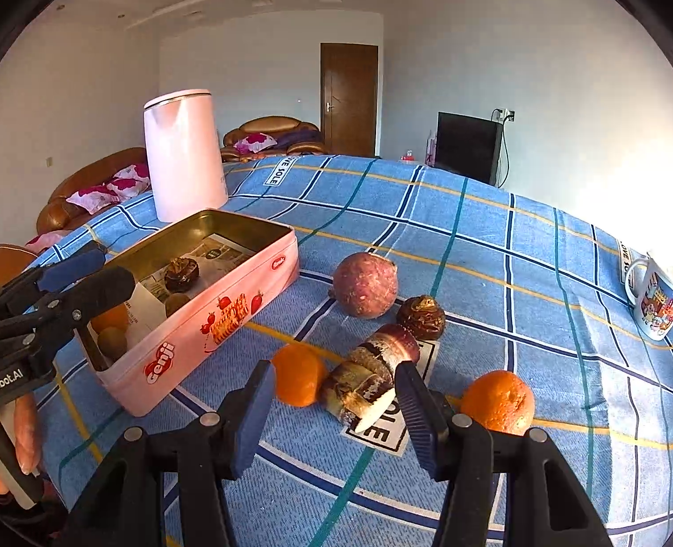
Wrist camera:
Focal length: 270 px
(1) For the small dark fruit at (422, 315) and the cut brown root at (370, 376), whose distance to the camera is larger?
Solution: the small dark fruit
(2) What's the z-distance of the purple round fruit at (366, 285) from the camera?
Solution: ~18.8 cm
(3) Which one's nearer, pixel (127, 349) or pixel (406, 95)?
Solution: pixel (127, 349)
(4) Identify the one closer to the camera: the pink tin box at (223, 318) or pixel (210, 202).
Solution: the pink tin box at (223, 318)
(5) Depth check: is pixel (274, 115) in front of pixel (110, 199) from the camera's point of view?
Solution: no
